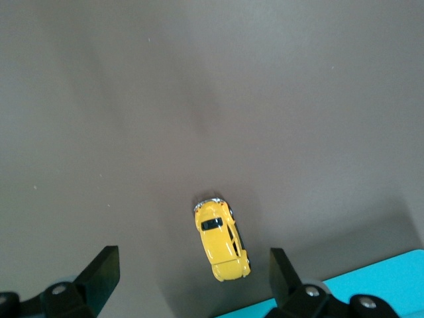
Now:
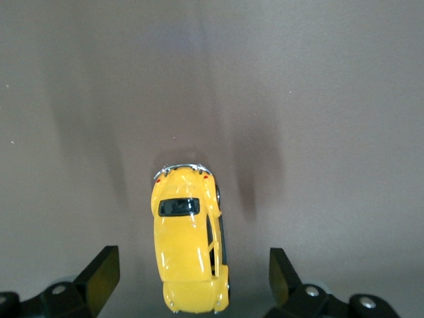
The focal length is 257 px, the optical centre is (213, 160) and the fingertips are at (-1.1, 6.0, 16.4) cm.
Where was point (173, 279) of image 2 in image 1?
[217, 262]
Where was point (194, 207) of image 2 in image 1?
[219, 222]
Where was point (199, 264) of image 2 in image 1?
[228, 251]
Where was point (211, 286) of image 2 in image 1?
[238, 262]
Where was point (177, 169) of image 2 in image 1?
[205, 203]
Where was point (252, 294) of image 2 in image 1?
[263, 263]
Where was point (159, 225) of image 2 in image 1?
[203, 235]
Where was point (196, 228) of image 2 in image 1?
[223, 233]
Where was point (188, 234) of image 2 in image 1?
[219, 237]
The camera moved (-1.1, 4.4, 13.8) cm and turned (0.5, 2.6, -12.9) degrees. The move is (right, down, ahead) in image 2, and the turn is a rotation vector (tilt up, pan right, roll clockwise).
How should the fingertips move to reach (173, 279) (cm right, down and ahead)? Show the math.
Same point in image 1: (217, 262)
Lens distortion: small
Without the rotation = (217, 262) rotated by (-0.5, -2.6, 12.9) degrees = (182, 262)
Parallax in y = 262 - 279 = -17 px
Pixels from centre = 262 - 160 = 102 px
Depth = (focal length · move down - pixels from centre · move ahead) / parallax = (257 · 4.4 - 102 · 13.8) / (-17) = (1130.8 - 1407.6) / (-17) = -276.8 / (-17) = 16.3 cm
Right of the camera ≈ -2.6 cm
Down from the camera ≈ 7.7 cm
Offset = (right, down, depth) - fingertips = (-2.6, 7.7, 16.3) - (-1.1, 6.0, 16.4) = (-1.5, 1.7, -0.1) cm
Is that point where the fingertips would close? maybe
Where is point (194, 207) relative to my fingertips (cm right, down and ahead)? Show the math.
Same point in image 1: (219, 222)
Lens distortion: small
Without the rotation = (219, 222) rotated by (-0.5, -2.6, 12.9) degrees = (193, 223)
Parallax in y = 223 - 207 = 16 px
Pixels from centre = 223 - 160 = 63 px
Depth = (focal length · move down - pixels from centre · move ahead) / parallax = (257 · 4.4 - 63 · 13.8) / 16 = (1130.8 - 869.4) / 16 = 261.4 / 16 = 16.3 cm
Right of the camera = (x - centre x) · depth / focal length = (194 - 213) · 16.3 / 257 = -1.2 cm
Down from the camera = (y - centre y) · depth / focal length = (207 - 160) · 16.3 / 257 = 3.0 cm
Offset = (right, down, depth) - fingertips = (-1.2, 3.0, 16.3) - (-1.1, 6.0, 16.4) = (-0.1, -3.0, -0.1) cm
Is that point where the fingertips would close? no
